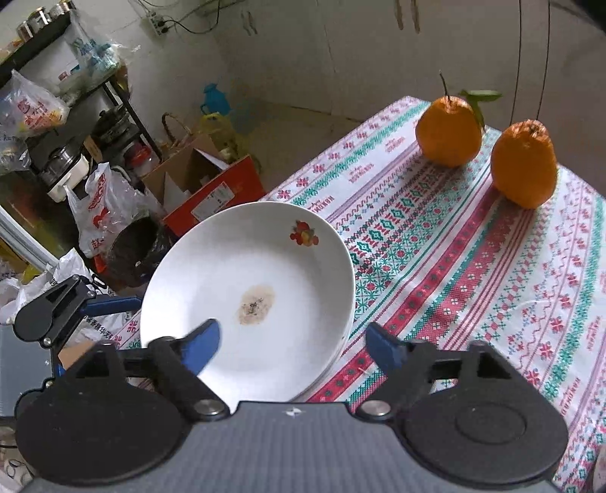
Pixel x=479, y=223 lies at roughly 0.231 m from the camera.
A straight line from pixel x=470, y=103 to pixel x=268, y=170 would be 1.117 m long.
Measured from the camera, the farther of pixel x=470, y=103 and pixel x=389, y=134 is pixel x=389, y=134.
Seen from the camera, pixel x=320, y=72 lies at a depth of 1.043 m.
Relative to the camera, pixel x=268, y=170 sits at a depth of 1.259 m.
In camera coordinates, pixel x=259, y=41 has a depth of 1.090 m.
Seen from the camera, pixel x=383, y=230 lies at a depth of 0.257 m.
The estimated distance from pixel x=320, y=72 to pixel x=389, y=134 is 0.977 m.
